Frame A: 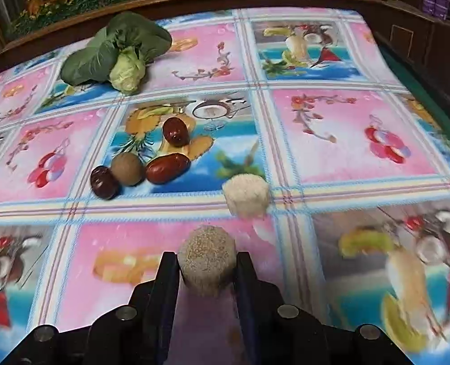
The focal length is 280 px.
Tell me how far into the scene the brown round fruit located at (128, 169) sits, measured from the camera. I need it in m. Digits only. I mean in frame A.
0.174
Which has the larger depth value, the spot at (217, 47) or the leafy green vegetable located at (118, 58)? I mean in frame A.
spot at (217, 47)
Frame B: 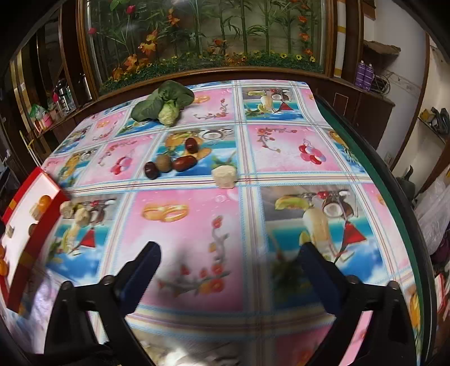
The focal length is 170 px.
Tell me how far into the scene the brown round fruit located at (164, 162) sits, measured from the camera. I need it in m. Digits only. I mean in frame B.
0.201
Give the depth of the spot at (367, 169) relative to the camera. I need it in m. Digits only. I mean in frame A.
0.182
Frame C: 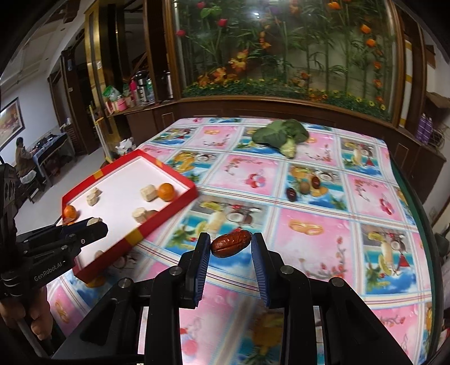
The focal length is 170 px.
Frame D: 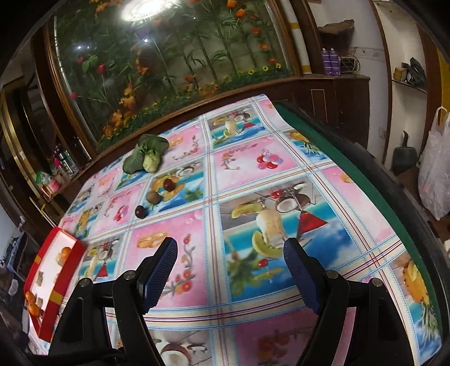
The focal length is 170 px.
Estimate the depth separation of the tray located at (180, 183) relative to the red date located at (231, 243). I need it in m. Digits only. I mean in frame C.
0.214
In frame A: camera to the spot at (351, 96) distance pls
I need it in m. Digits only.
0.250
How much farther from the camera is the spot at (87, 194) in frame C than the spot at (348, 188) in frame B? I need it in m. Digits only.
0.142
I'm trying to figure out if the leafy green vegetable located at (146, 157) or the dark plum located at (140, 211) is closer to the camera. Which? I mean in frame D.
dark plum
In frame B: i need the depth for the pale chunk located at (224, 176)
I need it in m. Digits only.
0.178
